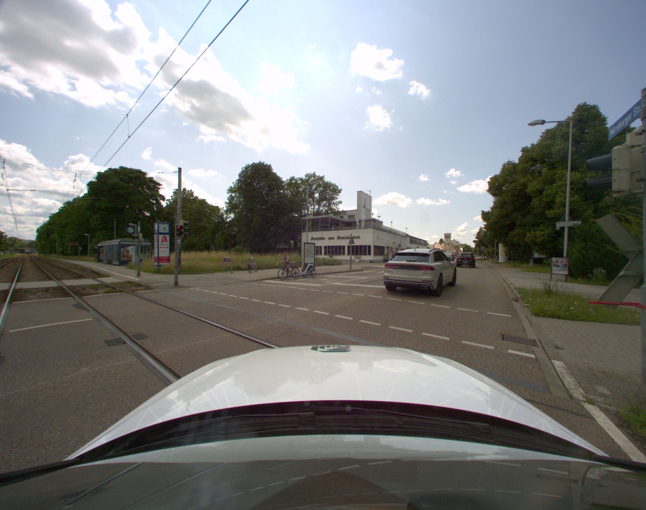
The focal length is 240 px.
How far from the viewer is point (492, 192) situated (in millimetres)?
28931

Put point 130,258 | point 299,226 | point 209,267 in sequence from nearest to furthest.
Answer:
1. point 209,267
2. point 130,258
3. point 299,226

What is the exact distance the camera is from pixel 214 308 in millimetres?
6855

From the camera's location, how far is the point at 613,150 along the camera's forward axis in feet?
10.2

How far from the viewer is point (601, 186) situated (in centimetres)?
314

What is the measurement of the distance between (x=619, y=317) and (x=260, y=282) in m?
13.2

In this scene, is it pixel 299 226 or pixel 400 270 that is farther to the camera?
pixel 299 226

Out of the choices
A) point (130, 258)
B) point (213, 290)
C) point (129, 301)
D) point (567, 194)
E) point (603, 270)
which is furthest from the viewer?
point (130, 258)

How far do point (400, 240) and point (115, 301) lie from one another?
1793 inches

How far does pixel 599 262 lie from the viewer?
11.4m

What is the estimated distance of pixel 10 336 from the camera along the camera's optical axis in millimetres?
4475

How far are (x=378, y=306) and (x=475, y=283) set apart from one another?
7.63m

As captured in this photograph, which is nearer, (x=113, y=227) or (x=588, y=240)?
(x=588, y=240)

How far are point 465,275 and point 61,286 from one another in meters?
22.6

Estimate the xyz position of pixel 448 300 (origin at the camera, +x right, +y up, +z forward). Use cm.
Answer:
(398, -151, 791)

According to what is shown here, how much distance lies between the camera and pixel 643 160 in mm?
2968

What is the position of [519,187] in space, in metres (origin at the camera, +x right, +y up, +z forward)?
(20.18, 6.86, 25.40)

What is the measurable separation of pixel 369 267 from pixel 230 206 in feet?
166

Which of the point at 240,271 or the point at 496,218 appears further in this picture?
the point at 496,218

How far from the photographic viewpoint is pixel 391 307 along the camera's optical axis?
679 cm

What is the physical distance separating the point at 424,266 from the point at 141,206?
59181 mm

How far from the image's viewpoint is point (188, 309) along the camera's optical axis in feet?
22.4

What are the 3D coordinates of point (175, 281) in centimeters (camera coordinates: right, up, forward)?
(-742, -136, 1183)
